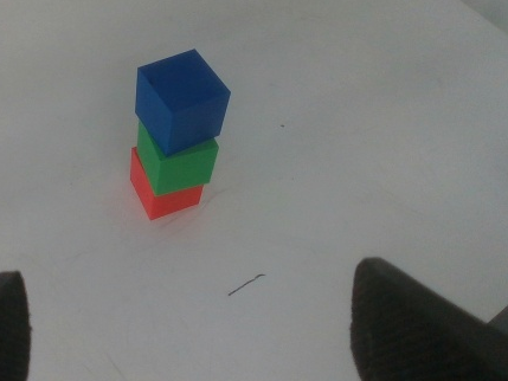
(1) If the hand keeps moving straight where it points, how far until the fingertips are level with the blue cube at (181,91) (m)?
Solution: 0.278 metres.
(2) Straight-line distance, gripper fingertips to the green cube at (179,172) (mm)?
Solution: 315 millimetres.
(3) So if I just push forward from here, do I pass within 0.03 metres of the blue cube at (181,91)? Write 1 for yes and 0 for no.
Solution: 1
